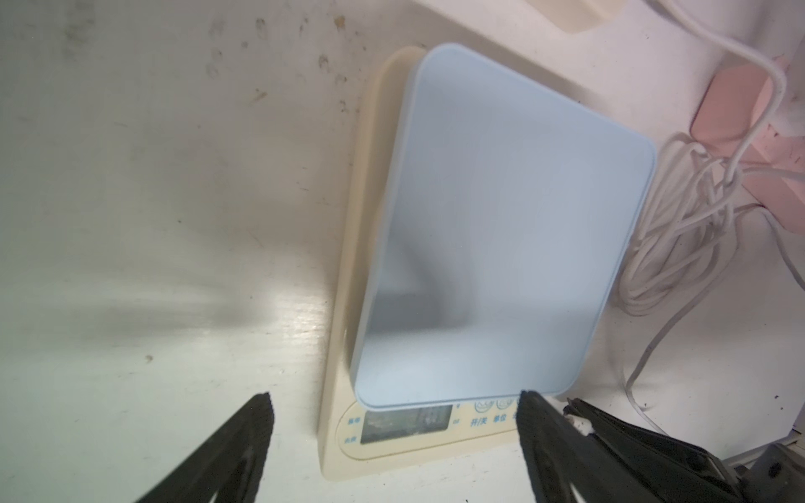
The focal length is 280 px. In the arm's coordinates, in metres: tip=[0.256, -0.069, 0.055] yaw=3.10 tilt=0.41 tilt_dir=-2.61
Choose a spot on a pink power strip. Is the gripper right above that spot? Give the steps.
Pink power strip: pixel (714, 124)
Going straight down, the gripper lands at: (383, 374)
Gap right in the image ≈ 0.219 m
Gap up in the image ≈ 0.097 m
Image right, in the arm's axes = (cos(yaw), sin(yaw)) = (cos(3.10), sin(3.10)) = (-0.999, 0.042)
Image up, in the arm's axes = (-sin(yaw), cos(yaw)) = (-0.042, -0.999)
Move = gap right × image right + gap up × image up = 0.219 × (-0.999, 0.042) + 0.097 × (-0.042, -0.999) = (-0.223, -0.088) m
Goal = tip + move = (0.256, -0.069) + (-0.223, -0.088) = (0.033, -0.157) m
Length of the move = √((-0.223)² + (-0.088)²) = 0.240 m
Lined up (within 0.02 m)? 0.240 ≥ 0.02, so no
